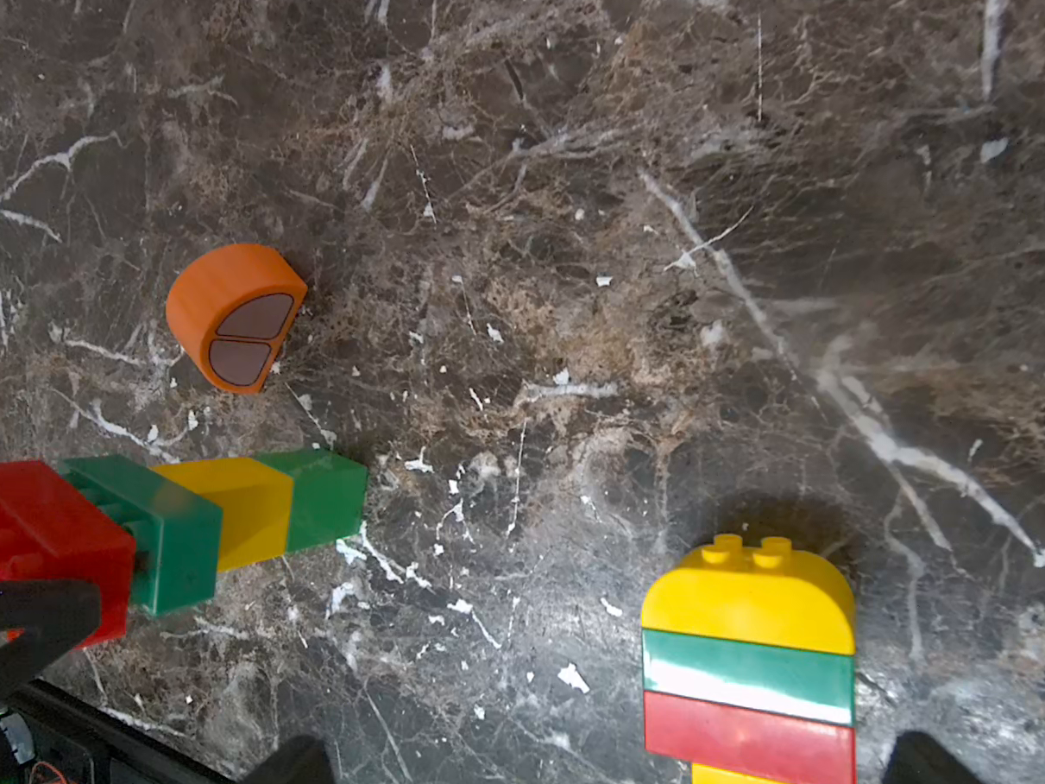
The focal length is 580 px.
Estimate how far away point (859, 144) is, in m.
0.181
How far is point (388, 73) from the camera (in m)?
0.255
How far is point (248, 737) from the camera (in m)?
0.324
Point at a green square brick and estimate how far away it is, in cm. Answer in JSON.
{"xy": [171, 521], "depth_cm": 18.7}
